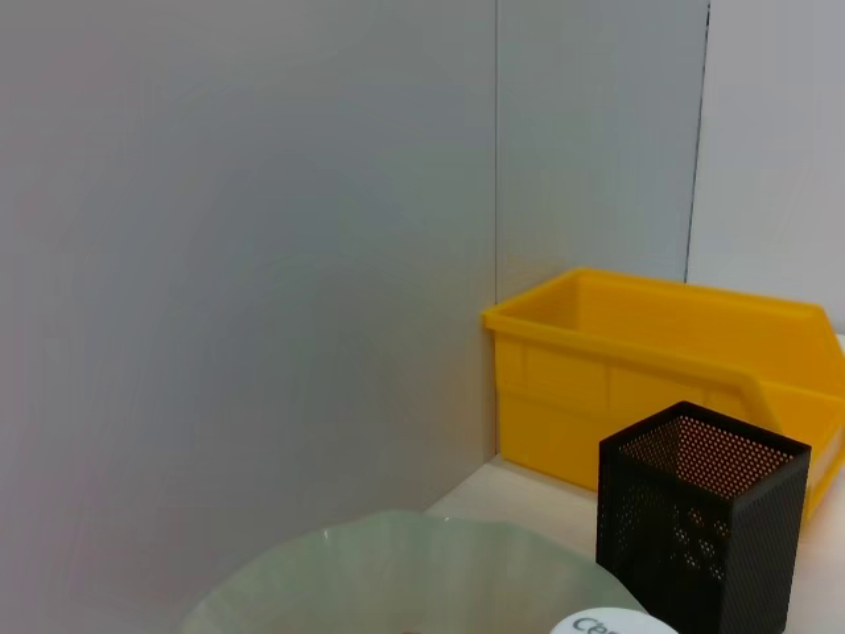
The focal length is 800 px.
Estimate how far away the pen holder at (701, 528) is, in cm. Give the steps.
Actual size ≈ 9.6 cm
Edge pixels: (597, 506), (798, 532)
Size in the image = √((798 - 597)² + (532 - 506)²) = 203 px
Depth = focal length · actual size / size in the image = 800 · 9.6 / 203 = 37.8 cm
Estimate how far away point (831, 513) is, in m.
0.527
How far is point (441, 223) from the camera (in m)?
0.501
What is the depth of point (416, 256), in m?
0.485
